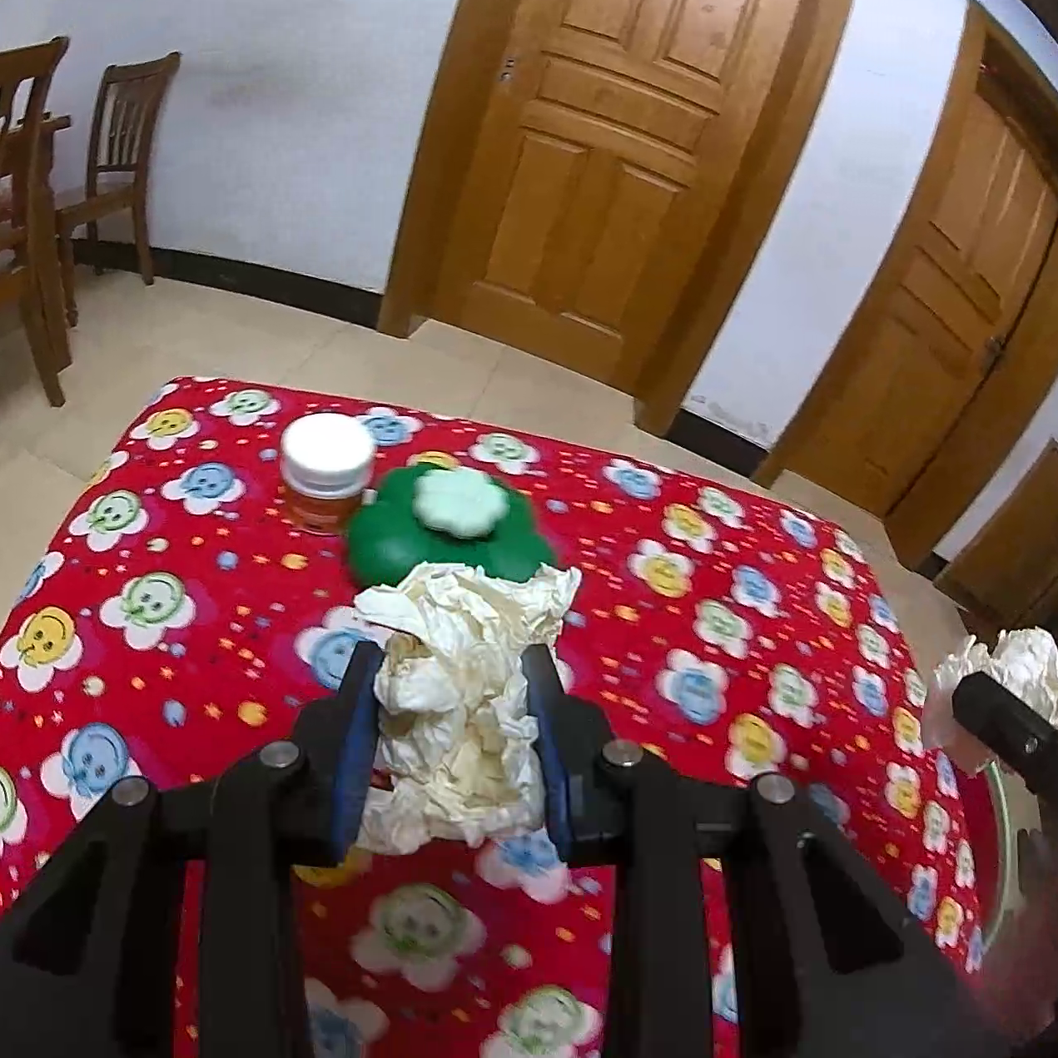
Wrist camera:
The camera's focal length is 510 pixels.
### To get the white-capped jar more centred, should the arm rotate the camera a bit right?
no

### Scanning this photo from top to bottom, which of the tissue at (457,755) or the white-capped jar do you reach last?
the tissue

### If a grayscale depth render shows close things white and distant things black, which would be blacker, the tissue or the white-capped jar?
the white-capped jar

### Suppose the image is mirrored top-to-bottom; is the tissue then positioned lower in it than the white-capped jar?
no

### A card covers exactly one half of the image, right or left. Which half must it be if the white-capped jar is hidden?
left

